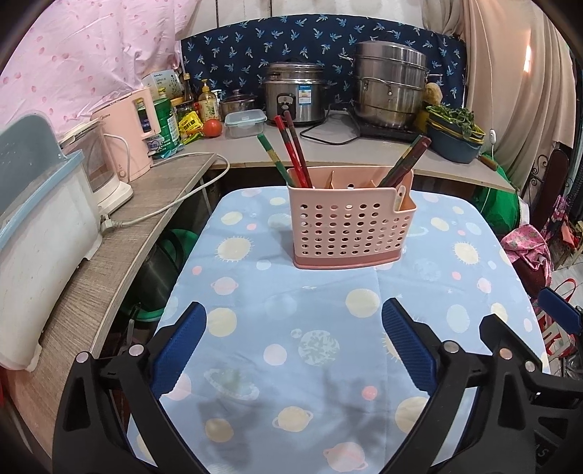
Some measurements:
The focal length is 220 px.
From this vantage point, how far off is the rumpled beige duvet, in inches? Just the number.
rumpled beige duvet not visible

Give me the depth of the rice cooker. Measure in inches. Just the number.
27.1

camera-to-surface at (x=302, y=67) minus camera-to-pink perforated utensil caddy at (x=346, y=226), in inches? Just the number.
13.4

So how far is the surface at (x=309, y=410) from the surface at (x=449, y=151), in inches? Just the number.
32.1

